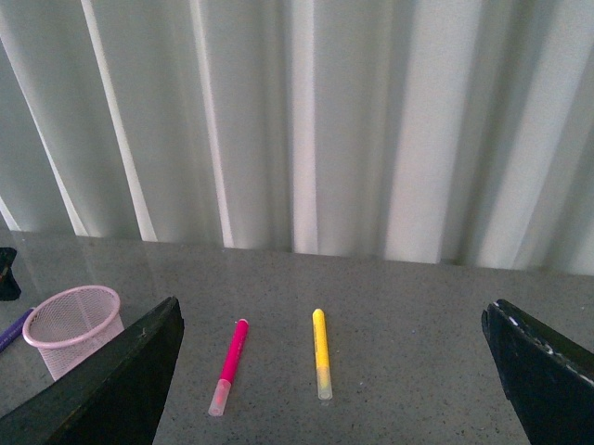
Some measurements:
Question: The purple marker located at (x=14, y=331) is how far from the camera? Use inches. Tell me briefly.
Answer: Depth: 19.6 in.

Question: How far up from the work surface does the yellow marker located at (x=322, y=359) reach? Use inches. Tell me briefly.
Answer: Its top is 0.7 in up.

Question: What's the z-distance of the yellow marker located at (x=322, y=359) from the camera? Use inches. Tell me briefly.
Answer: It's roughly 17.0 in from the lens.

